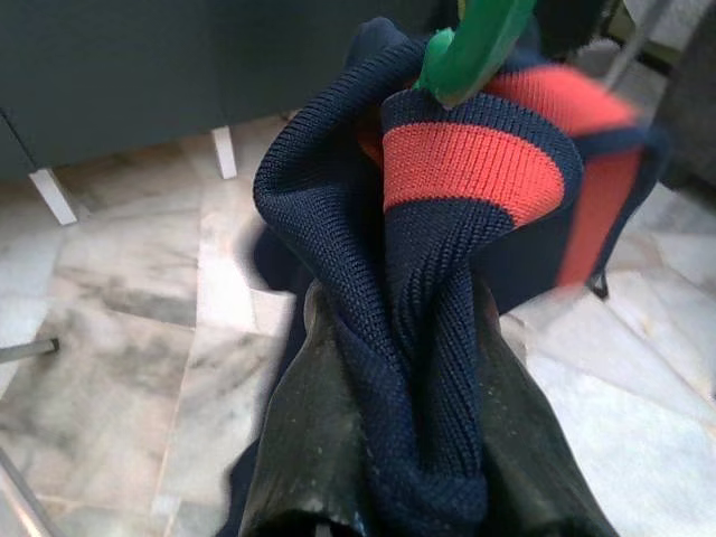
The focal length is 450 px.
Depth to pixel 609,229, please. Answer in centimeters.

10.0 cm.

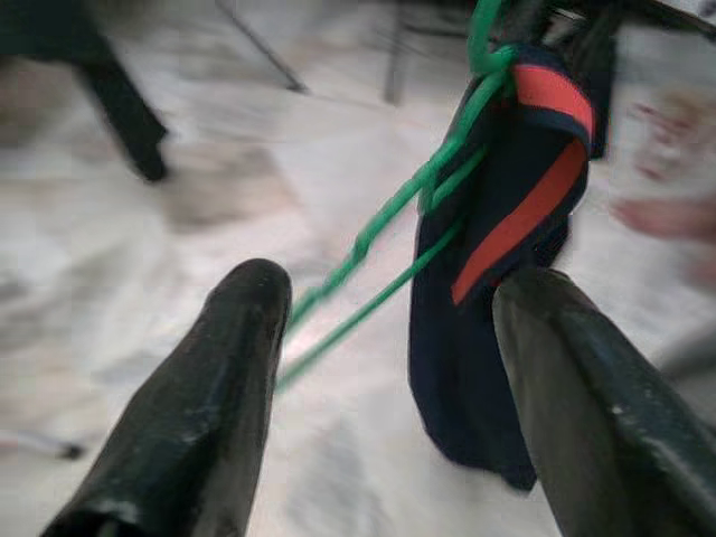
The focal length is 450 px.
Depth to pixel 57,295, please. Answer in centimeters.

97.8 cm.

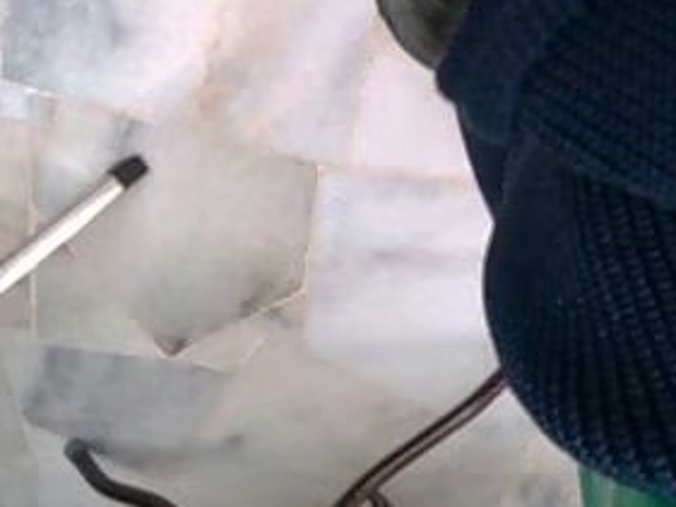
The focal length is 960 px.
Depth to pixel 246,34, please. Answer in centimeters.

88.7 cm.

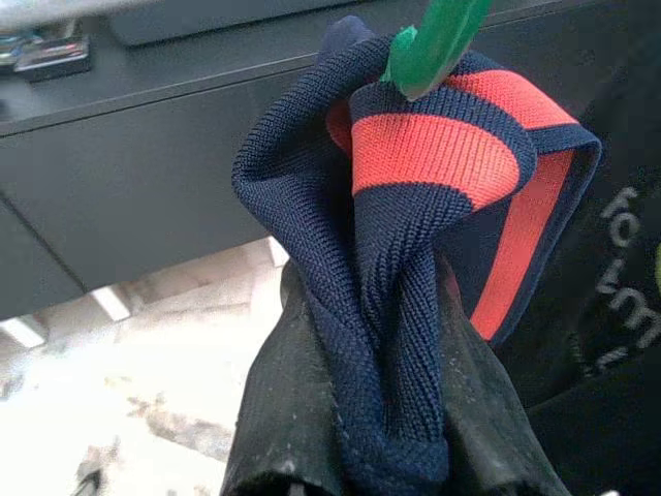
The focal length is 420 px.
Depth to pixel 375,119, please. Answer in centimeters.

6.9 cm.

